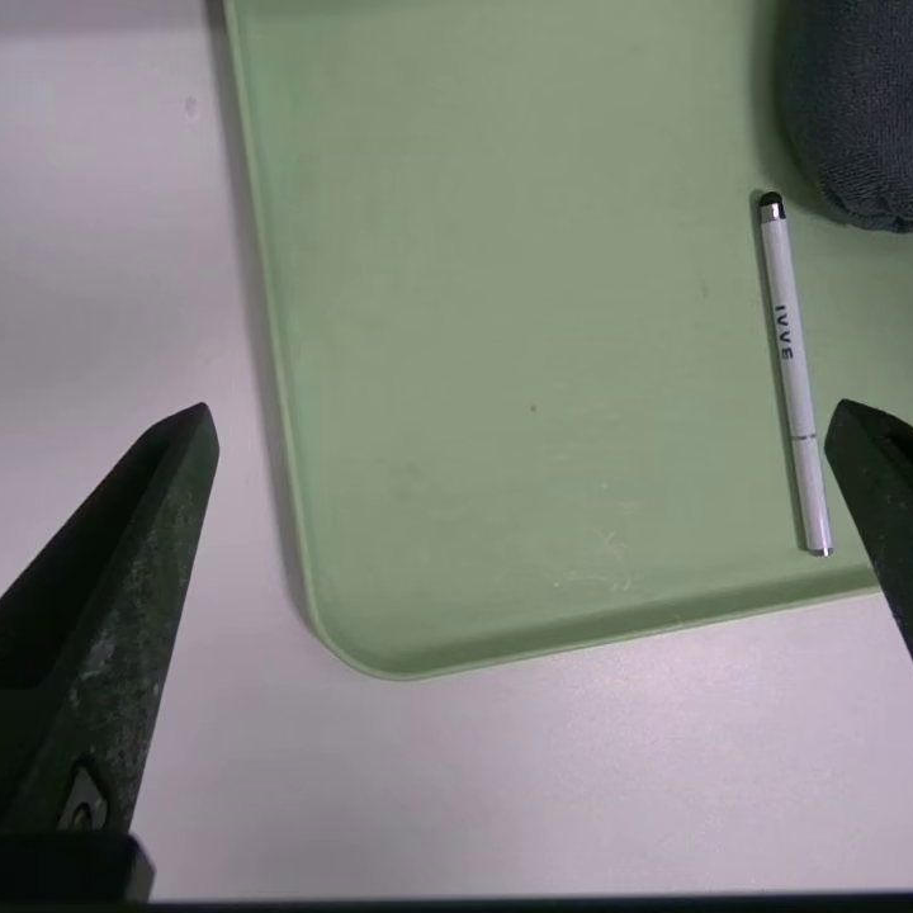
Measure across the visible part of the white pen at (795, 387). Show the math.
Actual size ≈ 13.9 cm
Edge pixels: (767, 193), (820, 555)
Apparent size = √((820 - 767)² + (555 - 193)²) = 366 px
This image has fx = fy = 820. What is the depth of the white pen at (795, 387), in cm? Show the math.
Distance from the camera = focal length × actual size / apparent size = 820 × 13.9 / 366 = 31.1 cm
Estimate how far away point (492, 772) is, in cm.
30.7
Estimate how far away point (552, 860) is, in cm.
31.4
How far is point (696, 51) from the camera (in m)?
0.299
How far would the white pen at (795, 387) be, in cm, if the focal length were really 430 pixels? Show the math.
Distance from the camera = focal length × actual size / apparent size = 430 × 13.9 / 366 = 16.3 cm
